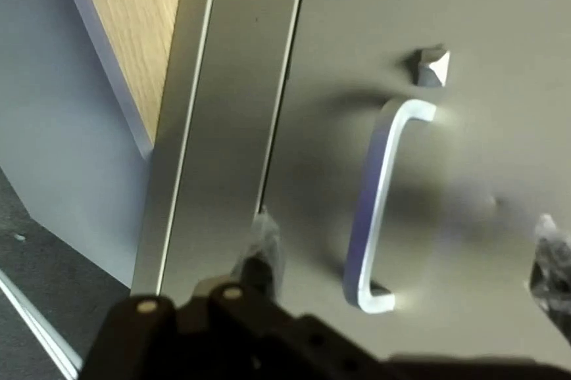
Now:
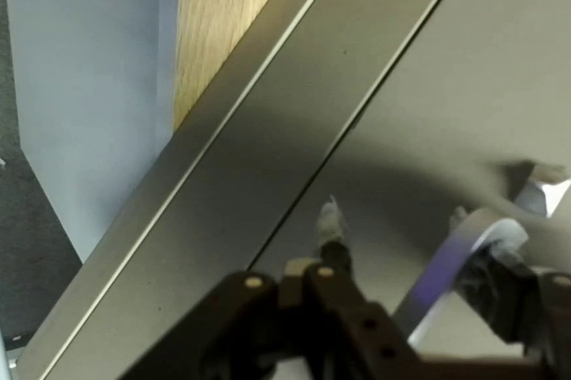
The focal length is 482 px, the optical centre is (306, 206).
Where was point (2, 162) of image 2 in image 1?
[21, 237]
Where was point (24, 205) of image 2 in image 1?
[58, 266]
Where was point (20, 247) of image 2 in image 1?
[72, 303]
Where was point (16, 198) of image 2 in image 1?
[48, 263]
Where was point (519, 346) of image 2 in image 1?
on the gripper
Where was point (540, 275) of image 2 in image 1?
on the gripper
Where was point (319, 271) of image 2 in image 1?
on the gripper
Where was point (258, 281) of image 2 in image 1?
on the gripper
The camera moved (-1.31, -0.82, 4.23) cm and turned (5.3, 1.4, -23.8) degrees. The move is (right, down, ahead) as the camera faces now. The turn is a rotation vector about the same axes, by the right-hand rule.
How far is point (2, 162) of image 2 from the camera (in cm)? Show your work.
In image 1: (21, 237)
Lens distortion: small
With the camera's turn undone = (21, 237) rotated by (-5.3, -1.4, 23.8) degrees = (8, 159)
Shift in x = 8 - 2 = 6 px, too small to triangulate
Depth ≈ 102.2 cm
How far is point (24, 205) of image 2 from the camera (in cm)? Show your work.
In image 1: (58, 266)
Lens distortion: small
With the camera's turn undone = (58, 266) rotated by (-5.3, -1.4, 23.8) degrees = (29, 201)
Shift in x = 29 - 24 = 5 px, too small to triangulate
Depth ≈ 108.6 cm
